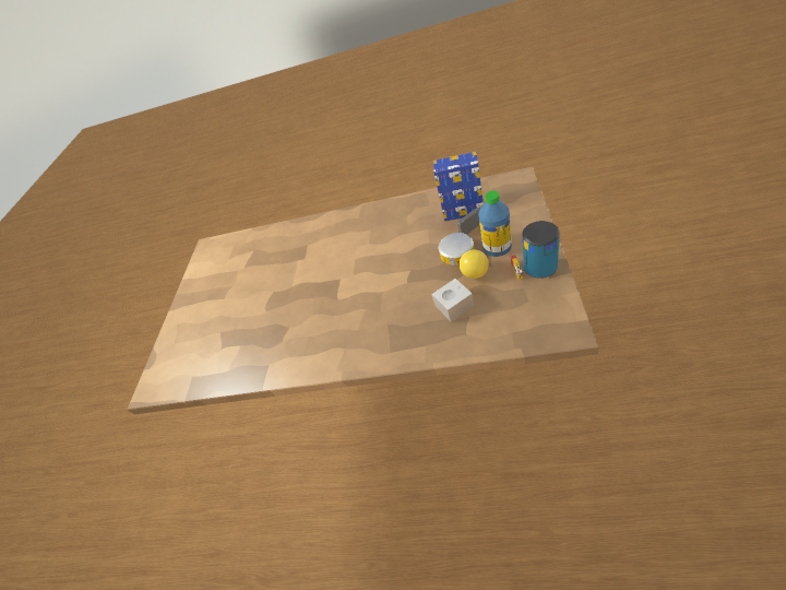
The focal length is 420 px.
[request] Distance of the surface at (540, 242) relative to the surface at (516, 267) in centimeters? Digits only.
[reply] 10.0
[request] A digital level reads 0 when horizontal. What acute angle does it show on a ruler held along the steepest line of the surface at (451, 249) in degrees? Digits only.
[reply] 1
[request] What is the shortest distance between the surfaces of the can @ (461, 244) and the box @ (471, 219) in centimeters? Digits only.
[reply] 1.2
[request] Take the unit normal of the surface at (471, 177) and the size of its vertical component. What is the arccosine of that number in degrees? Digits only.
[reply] 90
